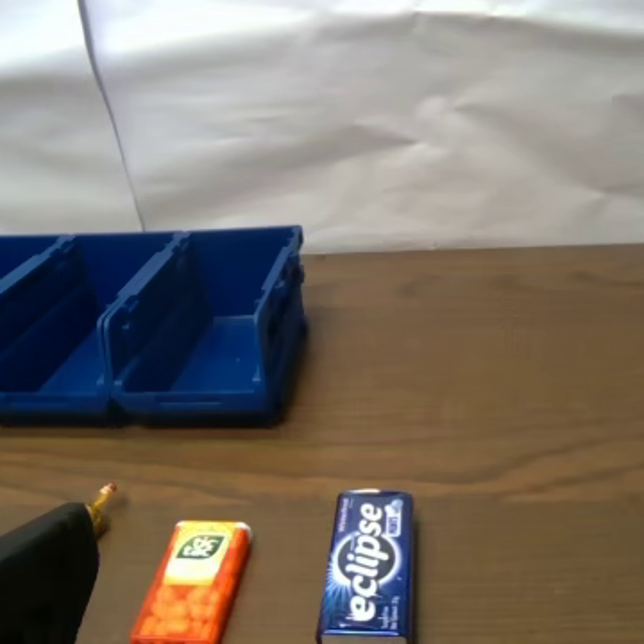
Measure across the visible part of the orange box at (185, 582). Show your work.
Real size ≈ 3.9 cm
Edges: (156, 572), (232, 598)
Size in the image = √((232 - 156)² + (598 - 572)²) = 80 px
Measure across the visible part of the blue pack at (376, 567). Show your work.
Real size ≈ 3.7 cm
Edges: (328, 566), (412, 568)
Size in the image = √((412 - 328)² + (568 - 566)²) = 84 px
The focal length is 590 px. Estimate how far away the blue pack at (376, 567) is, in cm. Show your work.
Distance from the camera = focal length × real size / size in the image = 590 × 3.7 / 84 = 26.0 cm
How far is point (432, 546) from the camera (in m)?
0.296
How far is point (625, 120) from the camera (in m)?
0.528
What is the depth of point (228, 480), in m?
0.344
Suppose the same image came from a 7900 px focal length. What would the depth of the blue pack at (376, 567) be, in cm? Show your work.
Distance from the camera = focal length × real size / size in the image = 7900 × 3.7 / 84 = 348.0 cm
